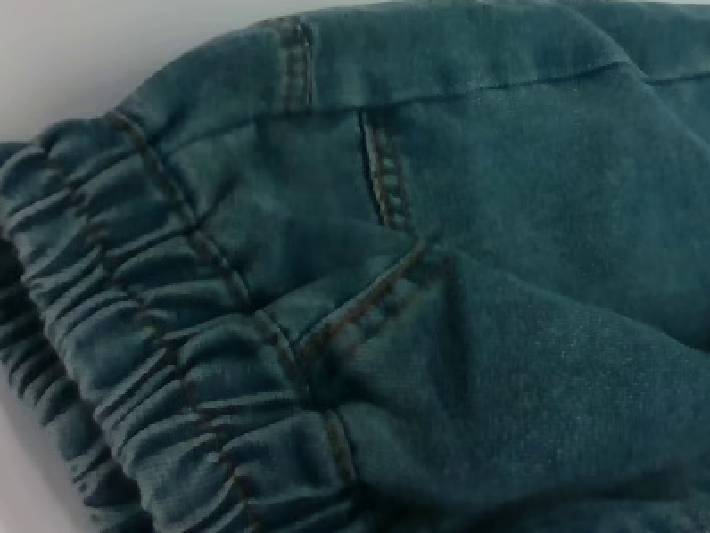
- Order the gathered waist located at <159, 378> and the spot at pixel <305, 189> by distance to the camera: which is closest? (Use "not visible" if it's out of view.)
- the gathered waist located at <159, 378>
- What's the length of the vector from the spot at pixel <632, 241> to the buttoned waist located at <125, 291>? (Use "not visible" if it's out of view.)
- not visible
